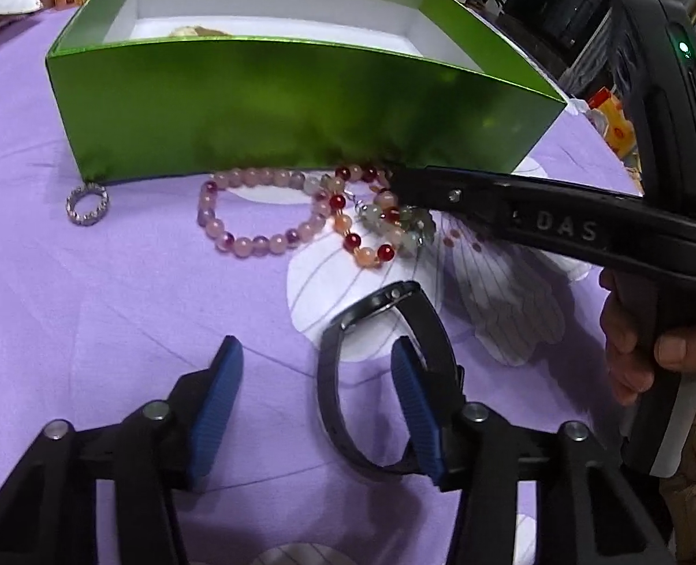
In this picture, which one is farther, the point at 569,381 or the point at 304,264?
the point at 569,381

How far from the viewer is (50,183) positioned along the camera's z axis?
12.5cm

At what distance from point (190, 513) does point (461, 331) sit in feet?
0.46

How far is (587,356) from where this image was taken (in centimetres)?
18.7

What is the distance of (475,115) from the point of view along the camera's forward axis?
0.17 m

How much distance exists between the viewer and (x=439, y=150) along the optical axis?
192mm

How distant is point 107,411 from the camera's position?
0.10 m

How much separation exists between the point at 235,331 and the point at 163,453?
0.230ft

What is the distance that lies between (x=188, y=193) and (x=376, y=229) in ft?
0.30

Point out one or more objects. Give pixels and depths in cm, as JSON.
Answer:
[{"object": "black watch", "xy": [375, 349], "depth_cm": 14.6}]

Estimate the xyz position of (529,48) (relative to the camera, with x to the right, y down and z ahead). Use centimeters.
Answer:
(148.4, -176.5, 205.9)

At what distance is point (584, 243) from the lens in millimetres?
93

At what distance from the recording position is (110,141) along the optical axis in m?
0.12

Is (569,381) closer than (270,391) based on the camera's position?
No

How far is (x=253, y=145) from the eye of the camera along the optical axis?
14.9 cm

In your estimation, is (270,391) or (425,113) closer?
(270,391)

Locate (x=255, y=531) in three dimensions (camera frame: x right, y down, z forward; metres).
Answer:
(-0.030, 0.089, 0.099)

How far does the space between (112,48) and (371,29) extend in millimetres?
294
